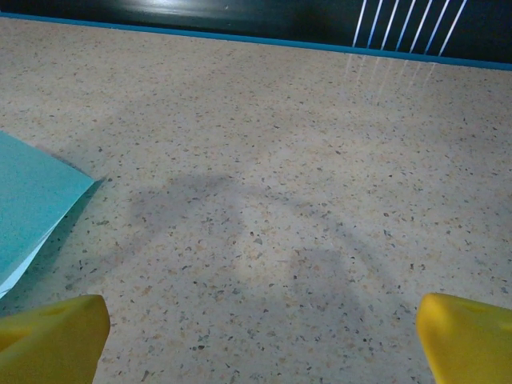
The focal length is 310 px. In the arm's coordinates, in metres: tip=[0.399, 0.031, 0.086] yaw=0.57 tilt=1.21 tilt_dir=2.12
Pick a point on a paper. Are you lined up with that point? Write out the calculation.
Paper: at (24, 230)
Spot straight below the gripper: (253, 374)
Error right in the picture ≈ -0.136 m
Error up in the picture ≈ 0.071 m
Picture right, in the arm's axes = (cos(yaw), sin(yaw)) = (cos(0.57), sin(0.57)) = (0.842, 0.540)
Picture up, in the arm's axes = (-sin(yaw), cos(yaw)) = (-0.540, 0.842)
Move = error right * picture right + error up * picture up = -0.136 * (0.842, 0.540) + 0.071 * (-0.540, 0.842) = (-0.153, -0.014) m
Target = tip + move = (0.399, 0.031) + (-0.153, -0.014) = (0.246, 0.017) m
Distance to move = sqrt((-0.153)^2 + (-0.014)^2) = 0.154 m
Lined up (within 0.02 m)? 0.154 >= 0.02, so no
